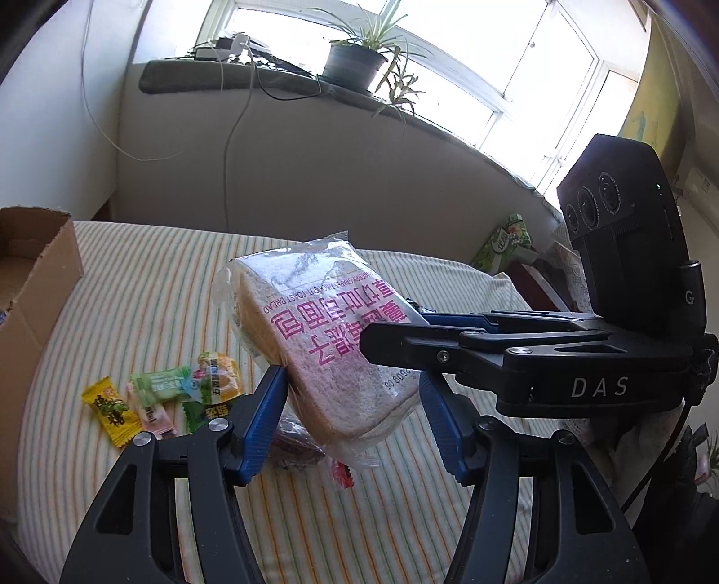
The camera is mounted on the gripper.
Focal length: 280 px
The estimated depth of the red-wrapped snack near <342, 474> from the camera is 13.3 centimeters.
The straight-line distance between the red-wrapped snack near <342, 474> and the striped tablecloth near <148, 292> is 20.8 centimeters.
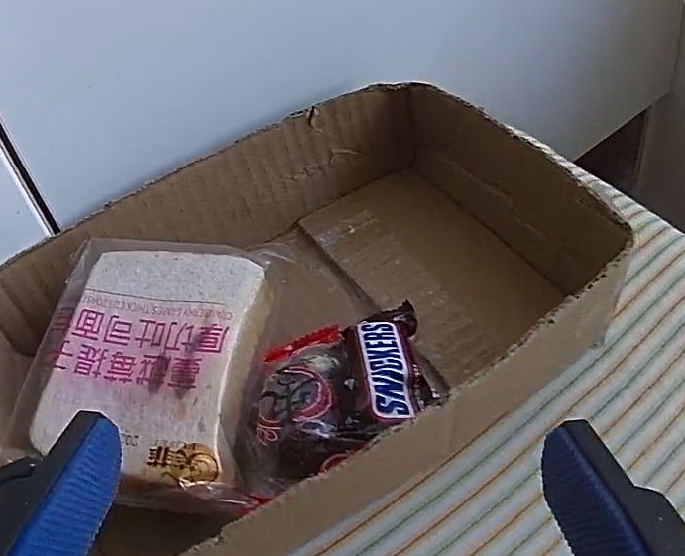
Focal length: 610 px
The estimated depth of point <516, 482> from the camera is 22.3 centimeters.
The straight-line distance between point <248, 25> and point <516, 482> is 23.8 centimeters.
